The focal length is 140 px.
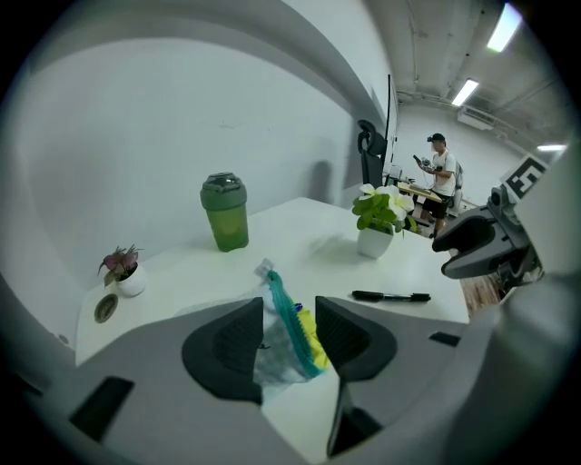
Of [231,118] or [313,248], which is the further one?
[231,118]

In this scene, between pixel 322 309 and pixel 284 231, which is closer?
pixel 322 309

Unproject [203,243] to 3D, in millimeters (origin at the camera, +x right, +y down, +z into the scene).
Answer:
(-208, 34, 300)

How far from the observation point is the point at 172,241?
0.337 m

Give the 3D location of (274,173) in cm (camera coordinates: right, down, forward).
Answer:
(-6.5, -24.3, 55.7)

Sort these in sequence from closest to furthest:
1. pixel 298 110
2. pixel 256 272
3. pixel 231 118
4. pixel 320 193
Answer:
pixel 256 272
pixel 231 118
pixel 298 110
pixel 320 193

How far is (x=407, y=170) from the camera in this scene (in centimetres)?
314.6

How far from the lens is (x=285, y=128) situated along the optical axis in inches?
19.93

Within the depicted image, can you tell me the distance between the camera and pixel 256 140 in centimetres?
43.6

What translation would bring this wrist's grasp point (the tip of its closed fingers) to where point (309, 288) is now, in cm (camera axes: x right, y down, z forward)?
(2.3, 4.0, 9.8)

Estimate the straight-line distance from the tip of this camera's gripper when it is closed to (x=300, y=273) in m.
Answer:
0.128

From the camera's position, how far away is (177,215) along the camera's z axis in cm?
33.1

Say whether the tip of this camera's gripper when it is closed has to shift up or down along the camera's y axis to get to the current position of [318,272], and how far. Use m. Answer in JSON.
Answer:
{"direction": "down", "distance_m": 0.023}

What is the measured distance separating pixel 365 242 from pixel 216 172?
0.449 meters

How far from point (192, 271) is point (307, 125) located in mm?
755

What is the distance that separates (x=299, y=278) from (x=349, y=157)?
127.5 cm

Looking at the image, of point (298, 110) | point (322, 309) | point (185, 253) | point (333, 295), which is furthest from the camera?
point (298, 110)

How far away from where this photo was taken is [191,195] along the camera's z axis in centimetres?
34.5

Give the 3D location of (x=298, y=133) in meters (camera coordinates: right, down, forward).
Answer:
(0.039, -0.454, 0.571)

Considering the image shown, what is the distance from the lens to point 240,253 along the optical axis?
27.7 cm

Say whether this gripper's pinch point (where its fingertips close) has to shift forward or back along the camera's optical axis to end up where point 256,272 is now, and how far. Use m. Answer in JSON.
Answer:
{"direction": "forward", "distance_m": 0.126}

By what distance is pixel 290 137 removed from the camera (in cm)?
54.5

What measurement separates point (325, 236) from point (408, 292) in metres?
0.219

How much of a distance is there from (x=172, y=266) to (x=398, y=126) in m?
5.256

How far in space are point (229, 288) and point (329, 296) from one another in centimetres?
15.9

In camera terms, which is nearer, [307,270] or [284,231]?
[307,270]

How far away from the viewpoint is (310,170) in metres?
0.743
